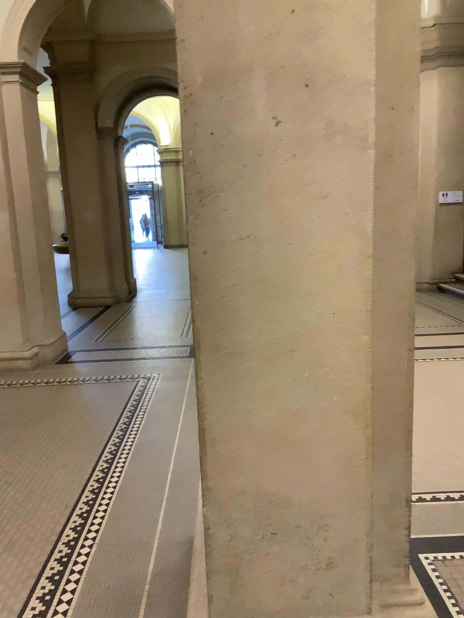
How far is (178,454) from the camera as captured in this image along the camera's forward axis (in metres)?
3.47

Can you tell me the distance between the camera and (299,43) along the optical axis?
139 centimetres

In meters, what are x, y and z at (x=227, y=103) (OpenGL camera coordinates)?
(-0.01, 0.55, -1.42)

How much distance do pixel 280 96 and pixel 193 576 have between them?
153 centimetres

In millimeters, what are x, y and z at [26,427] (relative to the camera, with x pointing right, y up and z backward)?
(-1592, -975, -4012)

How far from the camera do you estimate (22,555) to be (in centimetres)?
248

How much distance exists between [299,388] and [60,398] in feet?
11.9

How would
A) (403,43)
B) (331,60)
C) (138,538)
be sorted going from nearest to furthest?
(331,60)
(403,43)
(138,538)

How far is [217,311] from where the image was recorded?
1518mm

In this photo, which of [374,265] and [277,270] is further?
[374,265]

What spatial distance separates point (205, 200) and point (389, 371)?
842 millimetres

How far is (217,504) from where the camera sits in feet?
5.36

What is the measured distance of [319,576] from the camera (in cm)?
167

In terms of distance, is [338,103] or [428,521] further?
[428,521]

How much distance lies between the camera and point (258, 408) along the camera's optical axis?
1.58m

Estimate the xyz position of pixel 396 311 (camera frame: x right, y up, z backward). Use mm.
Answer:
(550, -31, -1715)

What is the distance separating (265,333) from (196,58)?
79 centimetres

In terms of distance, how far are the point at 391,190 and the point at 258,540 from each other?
1.19 metres

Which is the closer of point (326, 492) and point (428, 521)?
point (326, 492)

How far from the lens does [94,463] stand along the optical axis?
11.1ft

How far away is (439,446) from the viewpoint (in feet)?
11.2

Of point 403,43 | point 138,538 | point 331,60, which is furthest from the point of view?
point 138,538

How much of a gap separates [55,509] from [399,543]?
6.26 feet
